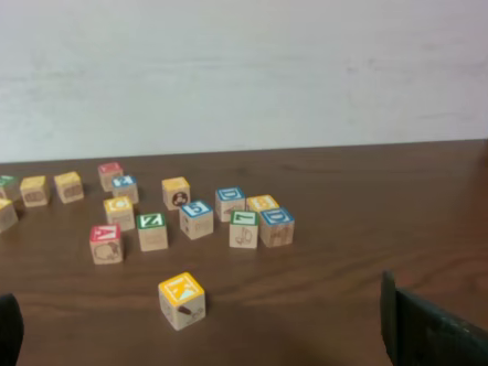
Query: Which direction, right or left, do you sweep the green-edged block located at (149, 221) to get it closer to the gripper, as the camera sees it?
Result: Right.
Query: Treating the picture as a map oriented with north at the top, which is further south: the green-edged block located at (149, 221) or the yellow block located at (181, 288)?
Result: The yellow block.
